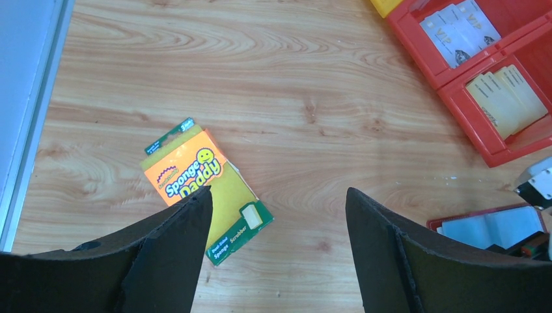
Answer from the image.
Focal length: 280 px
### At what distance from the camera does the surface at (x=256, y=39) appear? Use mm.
385

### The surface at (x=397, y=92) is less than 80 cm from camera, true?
Yes

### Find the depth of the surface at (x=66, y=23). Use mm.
362

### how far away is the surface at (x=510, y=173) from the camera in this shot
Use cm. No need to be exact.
38

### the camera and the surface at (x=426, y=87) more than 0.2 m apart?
Yes

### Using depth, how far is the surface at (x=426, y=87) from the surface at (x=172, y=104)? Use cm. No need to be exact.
35

